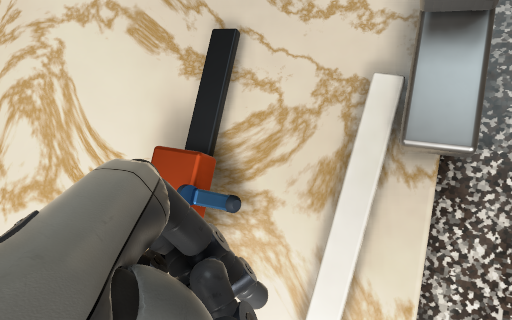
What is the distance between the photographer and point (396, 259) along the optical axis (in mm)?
321

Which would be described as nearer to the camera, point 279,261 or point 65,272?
point 65,272

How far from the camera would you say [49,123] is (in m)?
0.537

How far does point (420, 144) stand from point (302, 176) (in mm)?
115

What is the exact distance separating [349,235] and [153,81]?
312mm

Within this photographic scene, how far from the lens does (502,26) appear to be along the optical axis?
360mm

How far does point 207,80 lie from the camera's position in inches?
16.61

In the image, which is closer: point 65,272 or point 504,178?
point 65,272

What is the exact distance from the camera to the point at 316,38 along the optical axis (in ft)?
1.290

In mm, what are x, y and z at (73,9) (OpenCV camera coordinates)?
(-285, -235, 567)

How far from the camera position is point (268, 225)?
0.374 meters

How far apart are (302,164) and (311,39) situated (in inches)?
5.45

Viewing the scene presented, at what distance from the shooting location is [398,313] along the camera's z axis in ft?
1.025

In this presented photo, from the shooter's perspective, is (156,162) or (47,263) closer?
(47,263)

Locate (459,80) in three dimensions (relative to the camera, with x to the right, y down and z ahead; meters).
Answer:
(0.171, -0.067, 0.305)

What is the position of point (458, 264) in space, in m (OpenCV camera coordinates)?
(0.188, 0.097, 0.336)

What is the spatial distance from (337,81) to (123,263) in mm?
321

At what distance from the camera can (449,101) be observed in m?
0.305

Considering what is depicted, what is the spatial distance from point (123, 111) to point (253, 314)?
0.396m

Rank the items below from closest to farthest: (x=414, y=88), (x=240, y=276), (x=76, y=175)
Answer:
(x=240, y=276) → (x=414, y=88) → (x=76, y=175)

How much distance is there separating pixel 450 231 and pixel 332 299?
0.131m

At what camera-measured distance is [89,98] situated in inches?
20.23

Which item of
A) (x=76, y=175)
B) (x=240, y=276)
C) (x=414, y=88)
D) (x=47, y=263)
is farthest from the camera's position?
(x=76, y=175)
